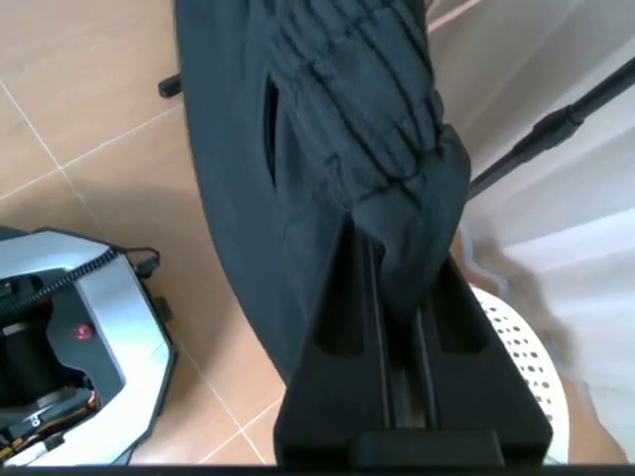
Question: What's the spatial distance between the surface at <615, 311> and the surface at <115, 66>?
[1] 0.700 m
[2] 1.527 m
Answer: 2

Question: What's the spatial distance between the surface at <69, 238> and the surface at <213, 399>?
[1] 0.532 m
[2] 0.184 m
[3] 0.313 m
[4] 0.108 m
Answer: 1

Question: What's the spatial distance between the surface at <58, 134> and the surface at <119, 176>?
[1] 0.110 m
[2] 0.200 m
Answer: 2

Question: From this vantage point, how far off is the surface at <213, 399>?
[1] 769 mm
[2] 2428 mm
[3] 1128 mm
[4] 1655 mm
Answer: 3

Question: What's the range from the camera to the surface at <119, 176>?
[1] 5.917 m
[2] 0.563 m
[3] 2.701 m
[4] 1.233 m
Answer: 4

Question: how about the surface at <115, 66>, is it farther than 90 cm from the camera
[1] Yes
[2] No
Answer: 1

